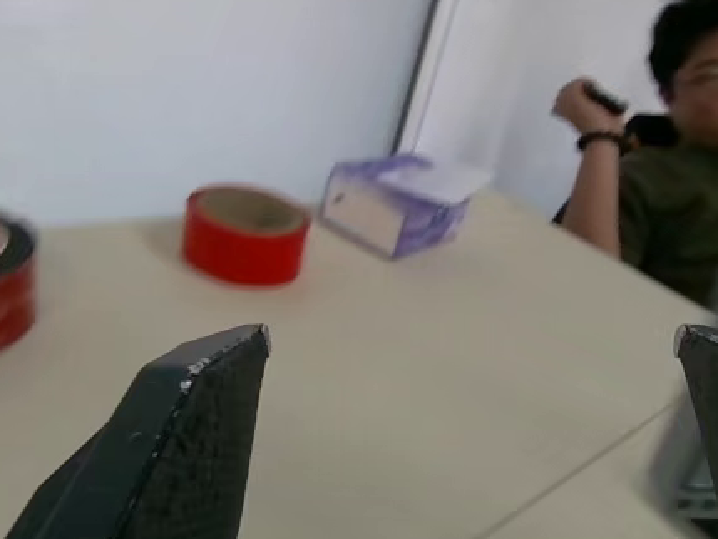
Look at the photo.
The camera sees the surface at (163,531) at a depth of 65 mm.
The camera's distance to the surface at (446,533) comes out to 315 mm.
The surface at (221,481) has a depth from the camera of 80 mm.
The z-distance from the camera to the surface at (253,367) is 96 mm.
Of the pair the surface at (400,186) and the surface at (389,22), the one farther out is the surface at (389,22).
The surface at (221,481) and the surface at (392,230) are 535 mm apart.
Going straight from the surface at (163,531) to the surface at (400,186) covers 546 mm.
